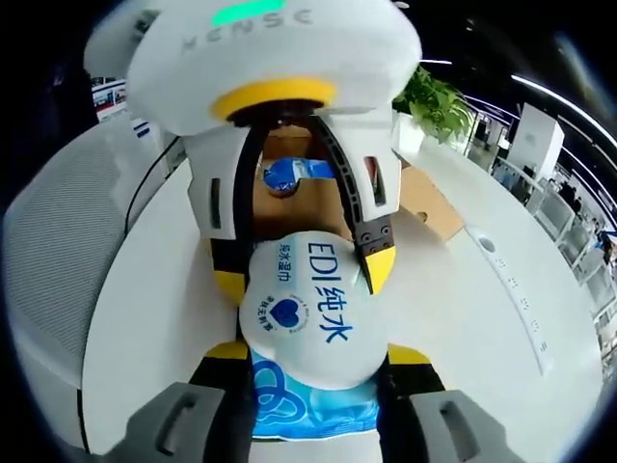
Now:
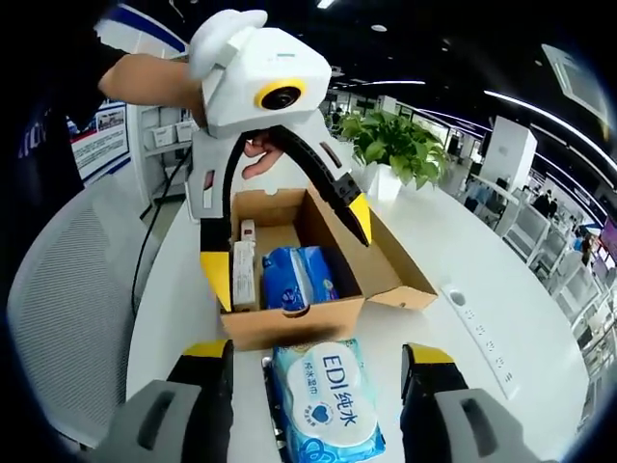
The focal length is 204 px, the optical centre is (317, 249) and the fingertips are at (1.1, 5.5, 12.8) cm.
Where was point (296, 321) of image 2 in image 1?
[284, 203]
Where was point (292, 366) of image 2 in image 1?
[263, 245]
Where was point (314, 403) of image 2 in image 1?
[280, 295]
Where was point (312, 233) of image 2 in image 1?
[320, 155]
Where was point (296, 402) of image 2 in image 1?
[253, 289]
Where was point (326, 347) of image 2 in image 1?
[316, 235]
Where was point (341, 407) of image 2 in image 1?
[325, 308]
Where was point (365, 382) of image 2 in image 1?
[366, 283]
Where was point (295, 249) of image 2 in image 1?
[299, 159]
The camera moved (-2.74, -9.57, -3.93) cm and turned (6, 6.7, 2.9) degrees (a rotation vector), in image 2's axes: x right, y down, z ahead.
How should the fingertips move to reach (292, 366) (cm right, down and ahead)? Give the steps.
Same point in image 1: (263, 245)
Lens distortion: too large to triangulate
Depth by eye ≈ 16.7 cm
Right of the camera ≈ -2.3 cm
Down from the camera ≈ 10.9 cm
From the fingertips = (right, down, depth) - fingertips = (-2.3, 10.9, 16.7) - (1.1, 5.5, 12.8) = (-3.4, 5.4, 3.9) cm
Is that point where the fingertips would close? no
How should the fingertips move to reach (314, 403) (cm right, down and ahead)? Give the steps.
Same point in image 1: (280, 295)
Lens distortion: too large to triangulate
Depth by eye ≈ 13.8 cm
Right of the camera ≈ -0.2 cm
Down from the camera ≈ 13.3 cm
From the fingertips = (right, down, depth) - fingertips = (-0.2, 13.3, 13.8) - (1.1, 5.5, 12.8) = (-1.3, 7.8, 1.0) cm
Is that point where the fingertips would close? no
